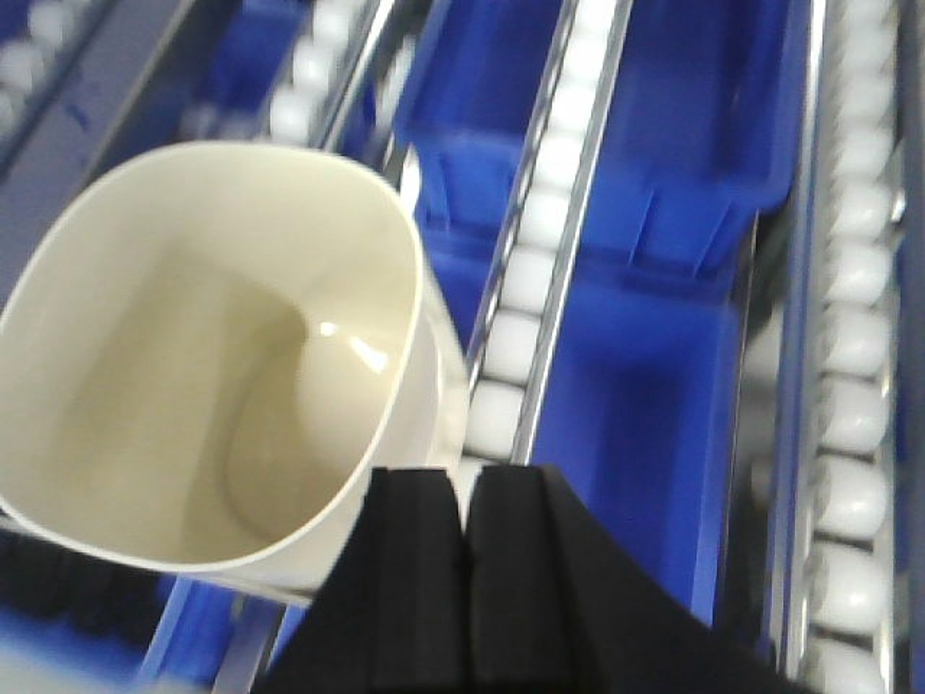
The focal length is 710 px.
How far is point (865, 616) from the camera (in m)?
0.260
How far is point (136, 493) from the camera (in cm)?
29.4
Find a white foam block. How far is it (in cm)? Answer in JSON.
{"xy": [528, 273], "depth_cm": 33.4}
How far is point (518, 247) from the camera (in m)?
0.340
